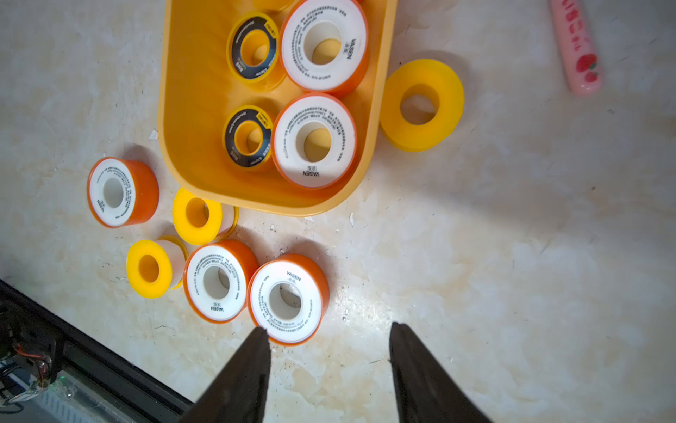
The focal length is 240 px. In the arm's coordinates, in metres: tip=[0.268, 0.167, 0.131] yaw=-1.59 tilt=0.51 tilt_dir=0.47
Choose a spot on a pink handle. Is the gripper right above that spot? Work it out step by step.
Pink handle: at (576, 47)
Spot straight below the gripper: (367, 263)
Error right in the picture ≈ 0.140 m
Error up in the picture ≈ 0.150 m
Picture right, in the arm's axes = (cos(yaw), sin(yaw)) = (cos(-1.59), sin(-1.59)) = (-0.019, -1.000)
Picture up, in the arm's axes = (-sin(yaw), cos(yaw)) = (1.000, -0.019)
Move = error right × picture right + error up × picture up = 0.140 × (-0.019, -1.000) + 0.150 × (1.000, -0.019) = (0.147, -0.143) m
New position = tip + move = (0.268, 0.167) + (0.147, -0.143) = (0.415, 0.024) m
Length of the move = √(0.147² + (-0.143)²) = 0.205 m
Lined up (within 0.02 m)? 0.205 ≥ 0.02, so no
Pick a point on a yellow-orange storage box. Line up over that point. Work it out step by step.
Yellow-orange storage box: at (189, 91)
Spot straight below the gripper: (367, 263)
Error right in the picture ≈ -0.147 m
Error up in the picture ≈ 0.138 m
Picture right, in the arm's axes = (cos(yaw), sin(yaw)) = (cos(-1.59), sin(-1.59)) = (-0.019, -1.000)
Picture up, in the arm's axes = (-sin(yaw), cos(yaw)) = (1.000, -0.019)
Move = error right × picture right + error up × picture up = -0.147 × (-0.019, -1.000) + 0.138 × (1.000, -0.019) = (0.141, 0.144) m
New position = tip + move = (0.268, 0.167) + (0.141, 0.144) = (0.409, 0.311) m
Length of the move = √(0.141² + 0.144²) = 0.202 m
Lined up to begin with (within 0.02 m)? 0.202 ≥ 0.02, so no
